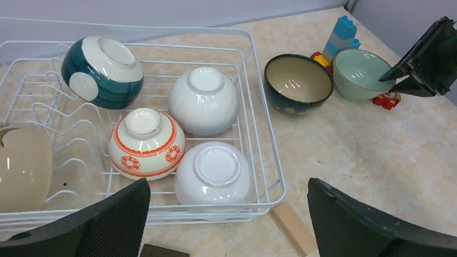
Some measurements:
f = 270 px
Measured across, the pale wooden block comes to 31 millimetres.
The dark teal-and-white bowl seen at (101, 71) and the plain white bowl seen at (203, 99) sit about 142 millimetres from each other.
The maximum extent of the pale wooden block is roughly 76 millimetres.
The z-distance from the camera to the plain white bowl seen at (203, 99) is 395 millimetres.
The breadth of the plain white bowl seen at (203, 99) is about 109 millimetres.
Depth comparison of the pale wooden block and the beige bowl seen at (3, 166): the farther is the pale wooden block.
